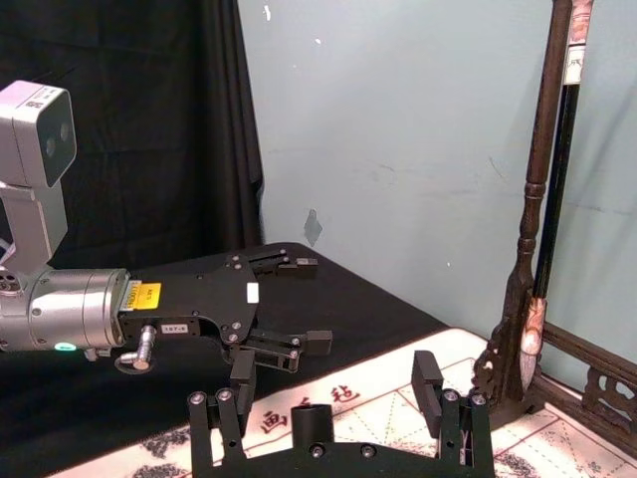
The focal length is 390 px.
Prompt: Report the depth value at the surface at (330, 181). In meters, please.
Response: 0.677 m

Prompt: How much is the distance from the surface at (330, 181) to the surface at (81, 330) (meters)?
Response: 0.485 m

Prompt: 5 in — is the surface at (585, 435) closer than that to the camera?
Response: no

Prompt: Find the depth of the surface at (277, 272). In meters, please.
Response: 0.324 m

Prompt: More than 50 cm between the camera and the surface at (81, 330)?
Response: no

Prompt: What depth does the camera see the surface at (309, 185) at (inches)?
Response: 29.3 in

